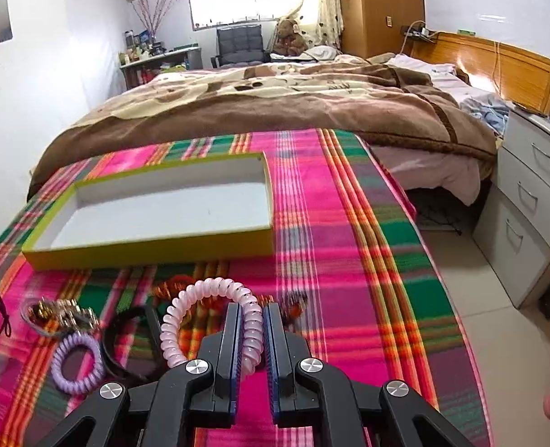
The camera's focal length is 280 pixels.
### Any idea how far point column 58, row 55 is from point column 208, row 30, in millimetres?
1592 mm

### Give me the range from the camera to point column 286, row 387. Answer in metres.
0.066 m

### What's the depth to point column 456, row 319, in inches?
6.8 in

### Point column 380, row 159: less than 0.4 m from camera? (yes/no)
no

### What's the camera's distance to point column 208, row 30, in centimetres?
235.3 cm

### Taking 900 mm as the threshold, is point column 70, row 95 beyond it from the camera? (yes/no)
yes

